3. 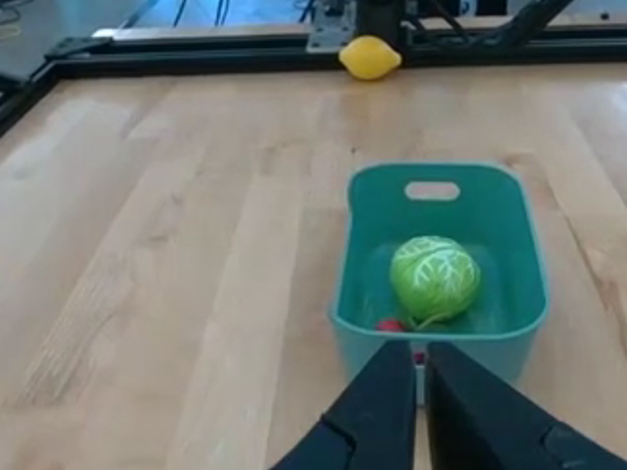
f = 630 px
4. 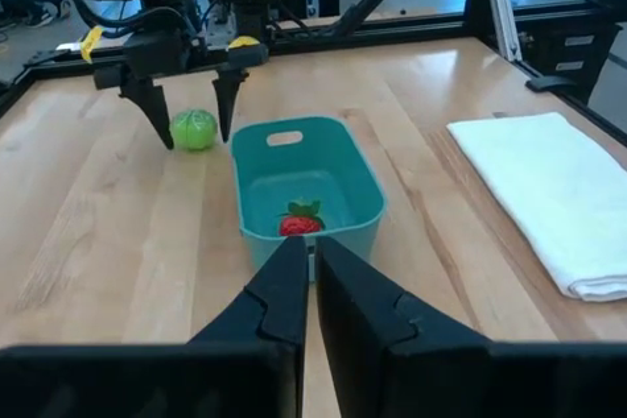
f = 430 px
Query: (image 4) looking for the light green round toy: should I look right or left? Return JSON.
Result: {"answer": "left"}
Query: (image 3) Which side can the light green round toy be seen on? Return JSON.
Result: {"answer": "right"}
